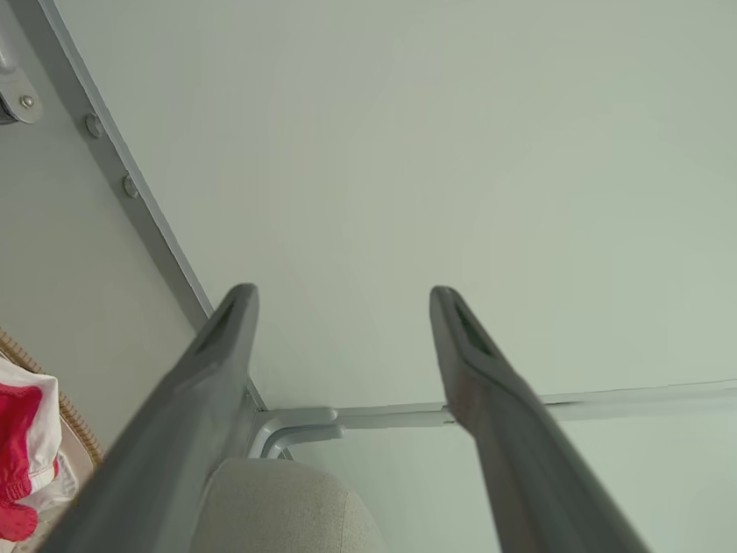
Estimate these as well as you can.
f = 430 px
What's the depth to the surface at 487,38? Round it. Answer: That's 50 cm.
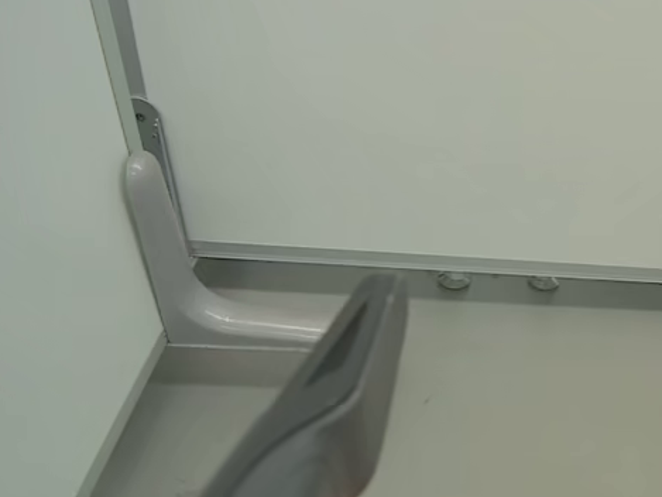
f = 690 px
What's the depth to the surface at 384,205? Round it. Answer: That's 72 cm.
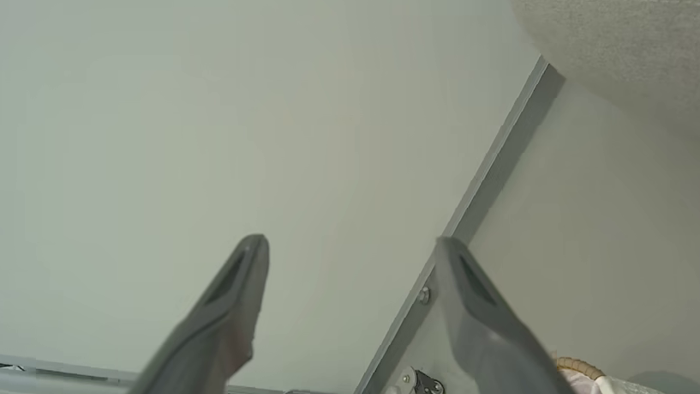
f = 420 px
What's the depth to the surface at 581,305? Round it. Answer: That's 57 cm.
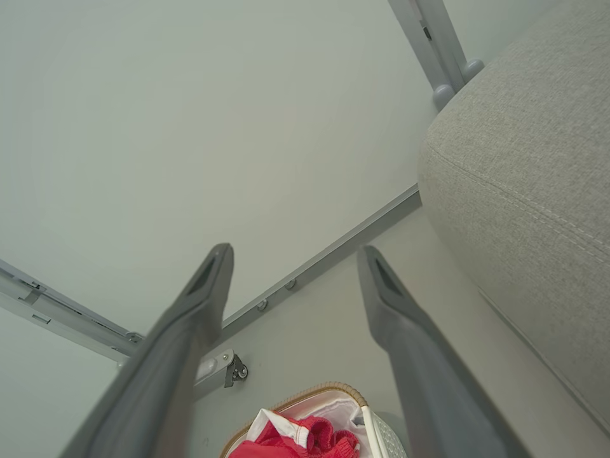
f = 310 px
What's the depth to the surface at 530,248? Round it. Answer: That's 25 cm.
